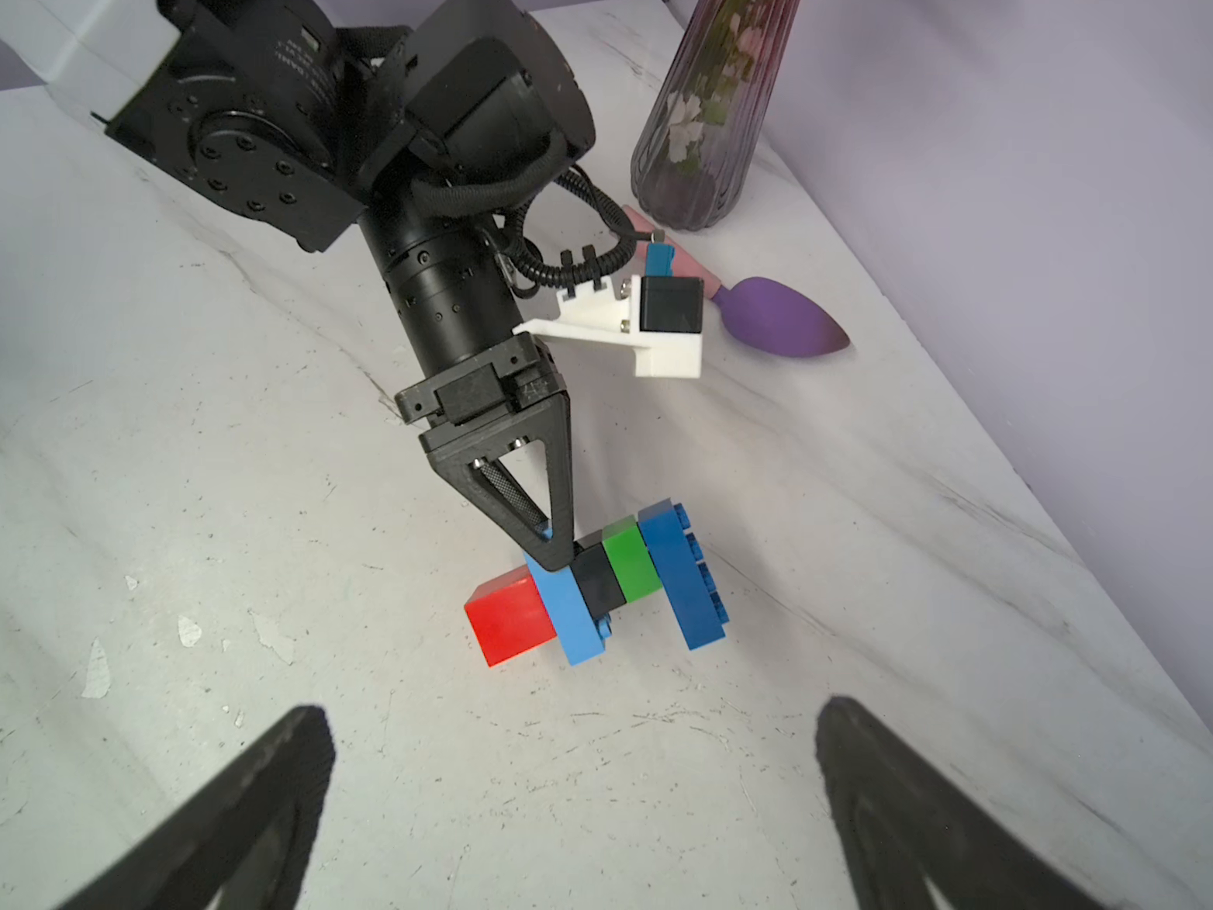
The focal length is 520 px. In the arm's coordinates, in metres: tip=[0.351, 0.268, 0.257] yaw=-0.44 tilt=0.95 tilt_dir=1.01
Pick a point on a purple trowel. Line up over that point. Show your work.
Purple trowel: pixel (772, 316)
Where the gripper would land: (507, 725)
Gap right in the image ≈ 0.202 m
Gap up in the image ≈ 0.283 m
Image right, in the arm's axes = (cos(yaw), sin(yaw)) = (cos(-0.44), sin(-0.44)) = (0.905, -0.426)
Image up, in the arm's axes = (-sin(yaw), cos(yaw)) = (0.426, 0.905)
Move = gap right * image right + gap up * image up = 0.202 * (0.905, -0.426) + 0.283 * (0.426, 0.905) = (0.303, 0.170) m
New position = tip + move = (0.351, 0.268) + (0.303, 0.170) = (0.654, 0.438) m
Distance to move = sqrt(0.303^2 + 0.170^2) = 0.347 m
Already lined up (within 0.02 m)? 0.347 >= 0.02, so no
